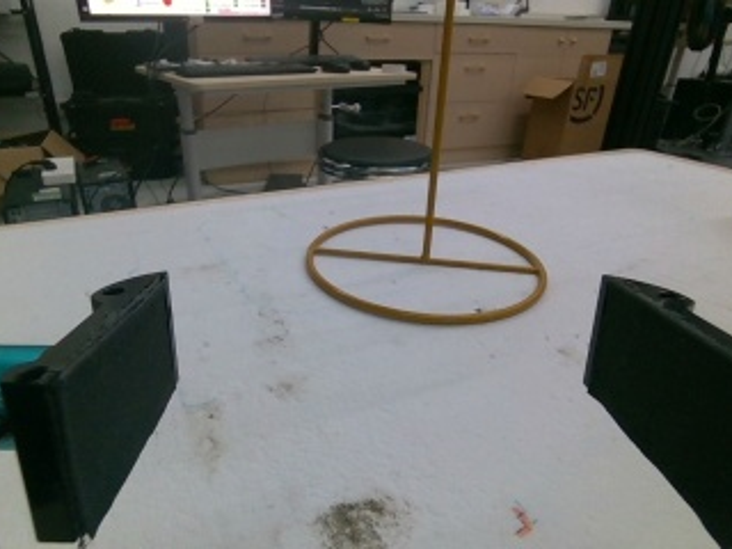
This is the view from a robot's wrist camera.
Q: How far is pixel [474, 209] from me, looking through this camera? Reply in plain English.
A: Approximately 0.46 m.
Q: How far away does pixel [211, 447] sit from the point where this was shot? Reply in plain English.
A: Maybe 0.19 m.
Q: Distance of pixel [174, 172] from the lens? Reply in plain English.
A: Estimated at 2.68 m.
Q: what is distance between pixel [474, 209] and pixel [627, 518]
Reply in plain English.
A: roughly 0.32 m
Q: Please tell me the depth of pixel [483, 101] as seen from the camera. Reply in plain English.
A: It's about 3.04 m away.
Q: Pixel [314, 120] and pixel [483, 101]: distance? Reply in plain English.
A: ~1.39 m
